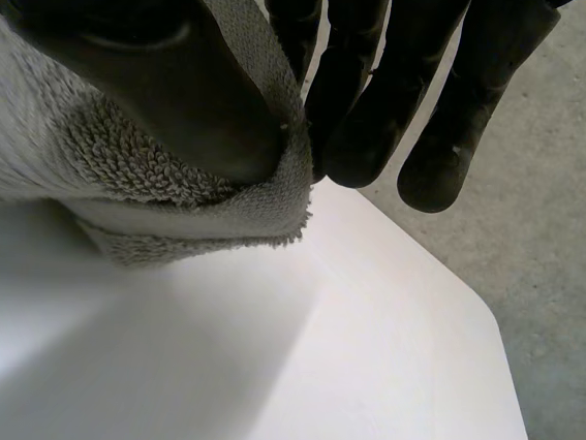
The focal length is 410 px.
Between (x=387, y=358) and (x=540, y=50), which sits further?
(x=540, y=50)

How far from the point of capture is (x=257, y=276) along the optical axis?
31.8 cm

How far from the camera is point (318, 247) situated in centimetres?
41.6

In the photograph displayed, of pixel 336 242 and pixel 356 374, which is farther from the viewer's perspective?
pixel 336 242

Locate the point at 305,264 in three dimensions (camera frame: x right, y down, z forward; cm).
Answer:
(1.2, 4.1, 37.4)

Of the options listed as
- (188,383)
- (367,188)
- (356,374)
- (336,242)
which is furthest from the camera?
(367,188)

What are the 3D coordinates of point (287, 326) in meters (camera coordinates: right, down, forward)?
(-0.004, 0.076, 0.291)

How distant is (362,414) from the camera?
273 millimetres

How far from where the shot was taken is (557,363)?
2.048 feet

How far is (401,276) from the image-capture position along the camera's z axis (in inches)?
19.02

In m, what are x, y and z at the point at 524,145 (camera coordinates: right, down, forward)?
(0.313, -0.101, 0.539)

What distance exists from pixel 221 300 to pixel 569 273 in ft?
1.773

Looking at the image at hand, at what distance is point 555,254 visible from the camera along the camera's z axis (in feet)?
1.880

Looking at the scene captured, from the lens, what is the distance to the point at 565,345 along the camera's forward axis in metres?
0.611

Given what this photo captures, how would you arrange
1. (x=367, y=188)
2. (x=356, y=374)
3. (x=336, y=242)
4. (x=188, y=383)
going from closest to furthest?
(x=188, y=383), (x=356, y=374), (x=336, y=242), (x=367, y=188)

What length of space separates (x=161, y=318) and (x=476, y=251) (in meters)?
0.515

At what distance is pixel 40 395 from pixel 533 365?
0.694 metres

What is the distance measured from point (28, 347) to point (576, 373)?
2.403ft

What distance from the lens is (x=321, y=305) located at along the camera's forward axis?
33.7cm

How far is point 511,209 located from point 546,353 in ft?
0.806

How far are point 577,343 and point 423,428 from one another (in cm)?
44.9

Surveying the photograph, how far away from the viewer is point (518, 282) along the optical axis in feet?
1.976

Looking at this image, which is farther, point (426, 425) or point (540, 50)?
point (540, 50)
